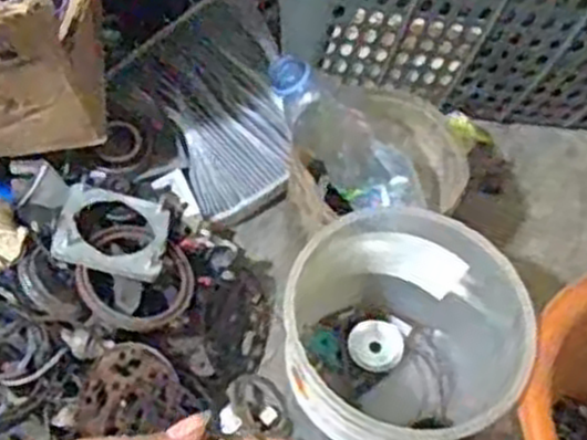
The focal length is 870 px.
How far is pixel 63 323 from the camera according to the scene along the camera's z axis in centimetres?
66.9

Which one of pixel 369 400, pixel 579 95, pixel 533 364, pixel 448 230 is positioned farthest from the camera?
pixel 579 95

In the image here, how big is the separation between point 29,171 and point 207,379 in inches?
9.40

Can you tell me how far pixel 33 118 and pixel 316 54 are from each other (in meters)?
0.265

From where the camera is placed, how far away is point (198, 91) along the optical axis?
0.859 m

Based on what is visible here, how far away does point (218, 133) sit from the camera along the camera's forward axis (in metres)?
0.849

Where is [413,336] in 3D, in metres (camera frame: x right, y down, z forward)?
(0.100, 0.098, 0.775)

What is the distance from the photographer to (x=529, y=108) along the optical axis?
2.832ft

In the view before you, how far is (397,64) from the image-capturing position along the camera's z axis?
2.656 ft

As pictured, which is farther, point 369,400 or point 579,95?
point 579,95

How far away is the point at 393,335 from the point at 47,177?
32.8 centimetres

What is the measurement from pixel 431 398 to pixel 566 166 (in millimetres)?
297

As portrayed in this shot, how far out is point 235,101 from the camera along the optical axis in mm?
861

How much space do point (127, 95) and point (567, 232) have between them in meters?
0.442

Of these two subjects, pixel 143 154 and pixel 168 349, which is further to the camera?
pixel 143 154

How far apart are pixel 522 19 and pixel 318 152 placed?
196 millimetres

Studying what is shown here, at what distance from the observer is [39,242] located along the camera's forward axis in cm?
66.6

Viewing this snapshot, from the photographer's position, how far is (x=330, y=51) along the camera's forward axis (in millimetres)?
798

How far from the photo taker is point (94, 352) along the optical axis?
0.671 m

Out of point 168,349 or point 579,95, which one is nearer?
point 168,349

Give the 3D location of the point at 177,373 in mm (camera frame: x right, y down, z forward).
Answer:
(-94, 123, 707)

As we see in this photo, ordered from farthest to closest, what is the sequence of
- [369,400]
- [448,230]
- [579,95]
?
1. [579,95]
2. [369,400]
3. [448,230]

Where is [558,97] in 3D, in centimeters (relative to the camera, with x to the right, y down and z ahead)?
(24.1, -11.4, 83.9)
